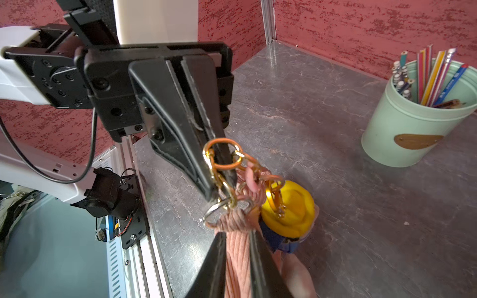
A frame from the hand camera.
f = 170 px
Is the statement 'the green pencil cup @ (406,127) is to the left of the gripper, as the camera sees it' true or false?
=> false
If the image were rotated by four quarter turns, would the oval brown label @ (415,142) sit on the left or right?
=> right
